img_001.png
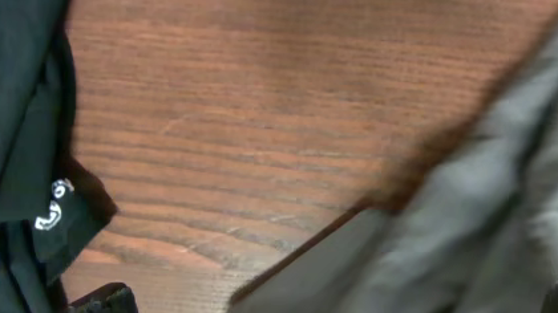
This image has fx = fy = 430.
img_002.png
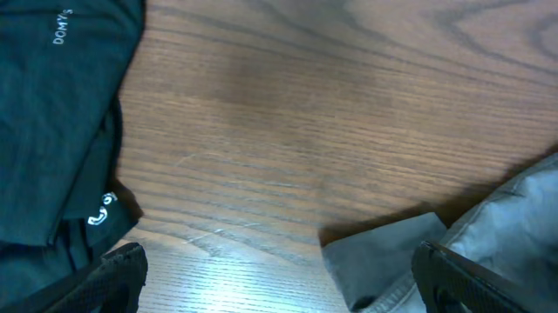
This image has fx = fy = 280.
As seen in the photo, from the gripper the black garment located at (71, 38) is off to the left.
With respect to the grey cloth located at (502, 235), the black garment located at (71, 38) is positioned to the left in the frame.
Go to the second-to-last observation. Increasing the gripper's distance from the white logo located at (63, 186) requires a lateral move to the right.
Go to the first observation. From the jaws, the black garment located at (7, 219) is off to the left as seen in the photo.
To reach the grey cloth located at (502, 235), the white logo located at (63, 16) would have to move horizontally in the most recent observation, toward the right.
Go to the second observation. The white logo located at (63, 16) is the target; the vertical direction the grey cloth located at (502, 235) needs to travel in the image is up.
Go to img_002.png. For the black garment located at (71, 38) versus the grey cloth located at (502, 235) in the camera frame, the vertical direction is up.
